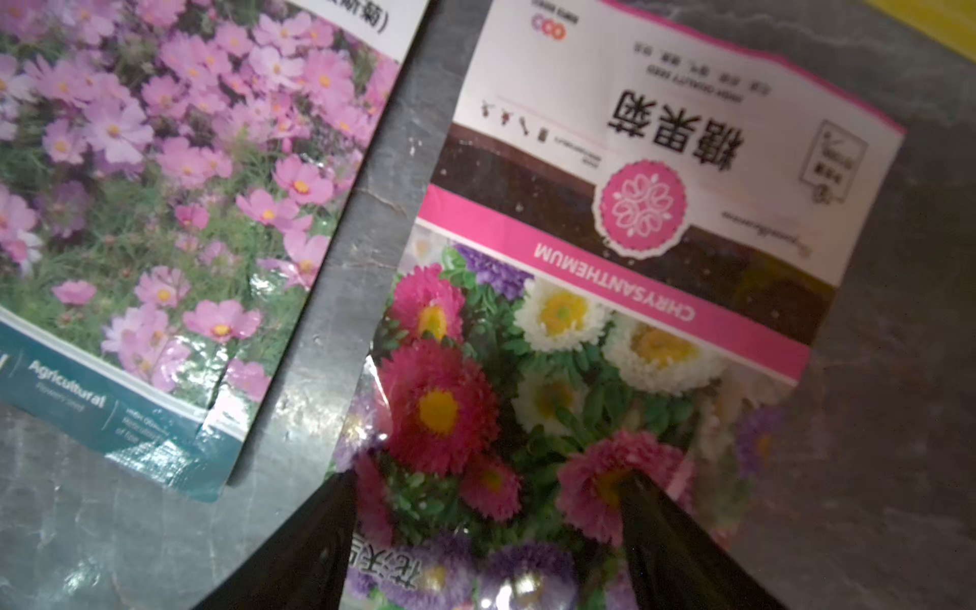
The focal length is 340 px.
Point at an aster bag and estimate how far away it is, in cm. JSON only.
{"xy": [659, 174], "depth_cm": 9.1}
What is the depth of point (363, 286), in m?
0.097
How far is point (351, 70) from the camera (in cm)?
9.1
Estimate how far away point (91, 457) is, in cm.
10.4
